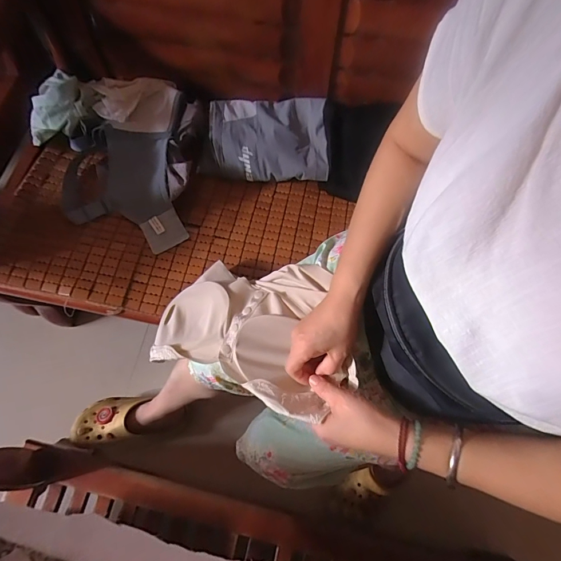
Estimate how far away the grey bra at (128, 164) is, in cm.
65.4
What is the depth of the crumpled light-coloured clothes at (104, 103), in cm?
67.4
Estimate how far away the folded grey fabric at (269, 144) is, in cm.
69.2
